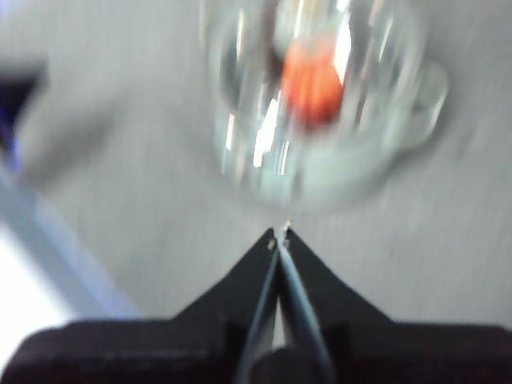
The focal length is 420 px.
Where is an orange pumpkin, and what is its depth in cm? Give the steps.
Position in the image: (312, 84)
Edge pixels: (283, 91), (340, 79)
Size in pixels = √((340 − 283)² + (91 − 79)²) = 58 px
Real size ≈ 7.1 cm
Distance = focal length × real size ÷ size in pixels = 420 × 7.1 ÷ 58 = 51.4 cm
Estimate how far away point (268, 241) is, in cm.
11.8
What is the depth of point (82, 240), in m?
0.534
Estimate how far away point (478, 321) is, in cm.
44.5
